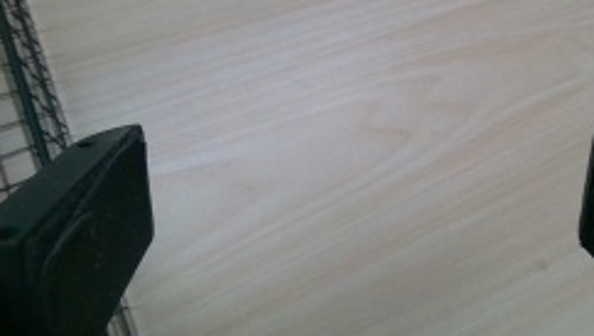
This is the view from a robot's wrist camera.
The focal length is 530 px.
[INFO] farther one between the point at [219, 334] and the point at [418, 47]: The point at [418, 47]
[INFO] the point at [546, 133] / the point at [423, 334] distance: 126 millimetres
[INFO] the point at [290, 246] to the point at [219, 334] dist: 48 millimetres
